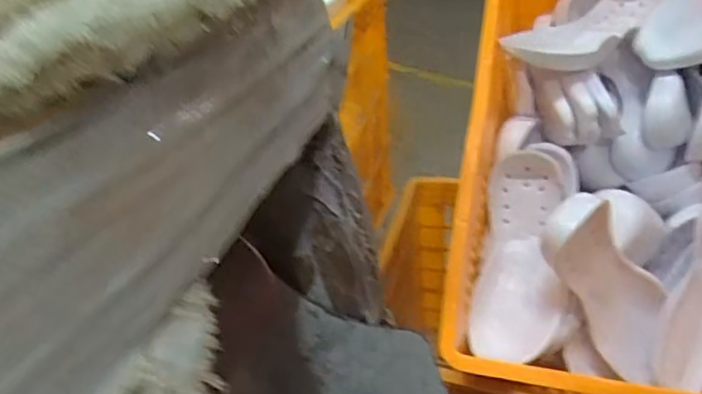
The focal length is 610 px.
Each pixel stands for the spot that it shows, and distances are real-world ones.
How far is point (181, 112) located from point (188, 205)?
0.127 feet

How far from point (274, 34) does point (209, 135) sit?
0.08m

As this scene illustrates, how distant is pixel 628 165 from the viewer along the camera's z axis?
2.942 ft

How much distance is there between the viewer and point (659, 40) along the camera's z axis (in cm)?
84.4

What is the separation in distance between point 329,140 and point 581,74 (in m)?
0.53

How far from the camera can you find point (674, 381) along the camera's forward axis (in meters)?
0.79

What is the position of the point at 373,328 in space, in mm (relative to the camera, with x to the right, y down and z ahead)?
(21, 118, 548)

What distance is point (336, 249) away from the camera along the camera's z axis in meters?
0.53

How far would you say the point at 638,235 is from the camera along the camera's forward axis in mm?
838

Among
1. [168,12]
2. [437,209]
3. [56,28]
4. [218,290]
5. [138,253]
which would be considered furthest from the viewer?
[437,209]

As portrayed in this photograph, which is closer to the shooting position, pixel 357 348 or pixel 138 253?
pixel 138 253

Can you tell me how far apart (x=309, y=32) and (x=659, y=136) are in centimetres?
69.4

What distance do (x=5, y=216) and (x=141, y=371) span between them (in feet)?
0.26

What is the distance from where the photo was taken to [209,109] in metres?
0.25

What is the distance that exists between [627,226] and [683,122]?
0.584 feet

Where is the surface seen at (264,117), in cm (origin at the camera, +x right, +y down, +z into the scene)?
(-4.5, -4.1, 31.3)

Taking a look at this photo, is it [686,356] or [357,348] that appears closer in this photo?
[357,348]

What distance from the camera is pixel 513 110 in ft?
2.96

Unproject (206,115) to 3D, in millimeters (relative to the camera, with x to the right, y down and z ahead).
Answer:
(-60, -34, 253)

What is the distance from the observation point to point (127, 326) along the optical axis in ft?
0.72

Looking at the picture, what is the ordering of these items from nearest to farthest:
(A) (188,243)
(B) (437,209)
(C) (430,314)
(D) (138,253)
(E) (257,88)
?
(D) (138,253) < (A) (188,243) < (E) (257,88) < (B) (437,209) < (C) (430,314)

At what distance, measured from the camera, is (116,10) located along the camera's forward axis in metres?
0.18

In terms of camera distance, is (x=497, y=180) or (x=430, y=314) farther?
(x=430, y=314)
